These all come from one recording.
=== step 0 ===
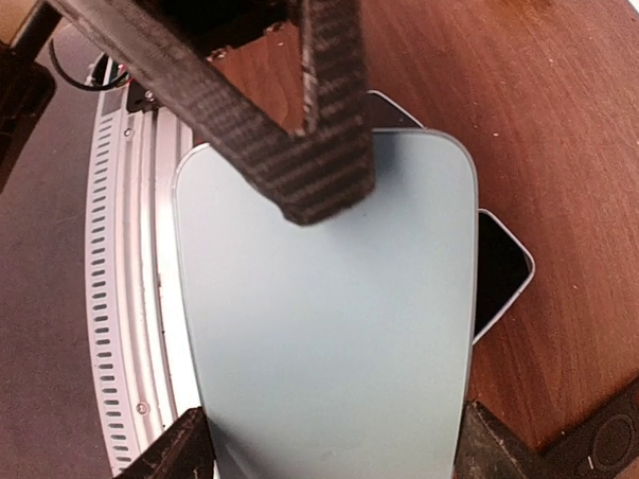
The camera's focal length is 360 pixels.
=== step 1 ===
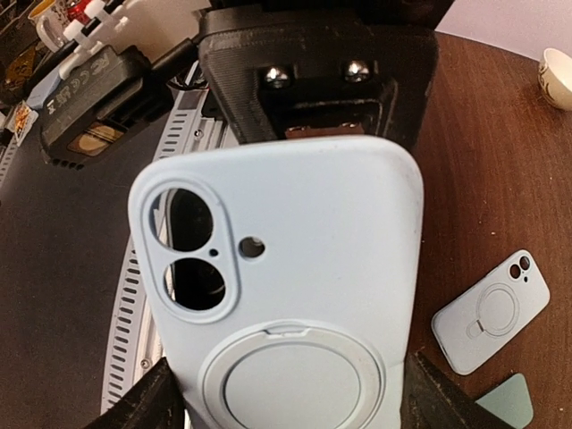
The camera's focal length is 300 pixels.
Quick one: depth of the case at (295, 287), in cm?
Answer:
The depth at the case at (295, 287) is 7.4 centimeters.
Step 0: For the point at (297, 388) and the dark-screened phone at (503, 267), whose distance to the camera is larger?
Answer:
Of the pair the point at (297, 388) and the dark-screened phone at (503, 267), the one farther out is the dark-screened phone at (503, 267).
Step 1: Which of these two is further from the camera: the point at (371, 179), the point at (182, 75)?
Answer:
Comparing the point at (371, 179) with the point at (182, 75), the object at greater depth is the point at (182, 75).
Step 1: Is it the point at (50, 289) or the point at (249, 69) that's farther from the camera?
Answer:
Given the point at (50, 289) and the point at (249, 69), the farther one from the lens is the point at (50, 289).
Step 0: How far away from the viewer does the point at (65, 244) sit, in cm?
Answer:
The depth at the point at (65, 244) is 31.3 centimeters.
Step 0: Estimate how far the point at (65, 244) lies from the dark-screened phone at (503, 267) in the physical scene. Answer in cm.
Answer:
A straight line from the dark-screened phone at (503, 267) to the point at (65, 244) would be 41.7 centimeters long.
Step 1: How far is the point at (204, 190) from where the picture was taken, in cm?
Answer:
The camera is separated from the point at (204, 190) by 6.7 centimeters.
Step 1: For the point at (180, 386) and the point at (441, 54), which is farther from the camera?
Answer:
For the point at (180, 386) versus the point at (441, 54), the deeper object is the point at (441, 54).
